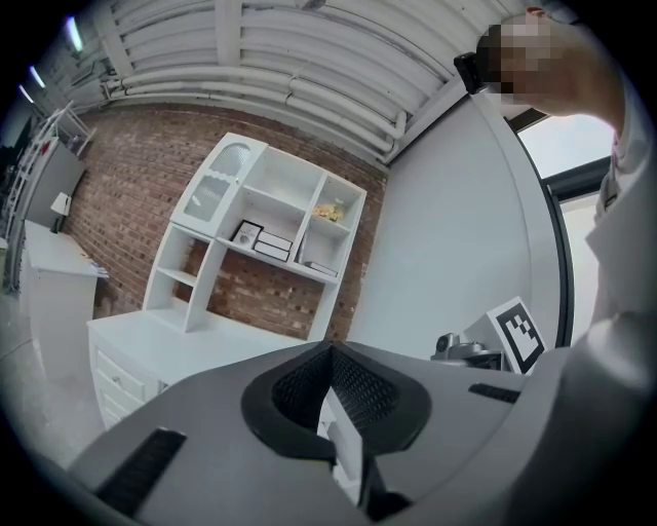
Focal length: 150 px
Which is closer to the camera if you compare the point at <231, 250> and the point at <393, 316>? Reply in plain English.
Looks like the point at <393, 316>.
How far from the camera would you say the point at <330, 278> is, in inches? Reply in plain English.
Depth: 33.2 inches.
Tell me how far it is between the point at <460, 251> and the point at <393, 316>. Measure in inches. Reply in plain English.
I'd say 19.4 inches.
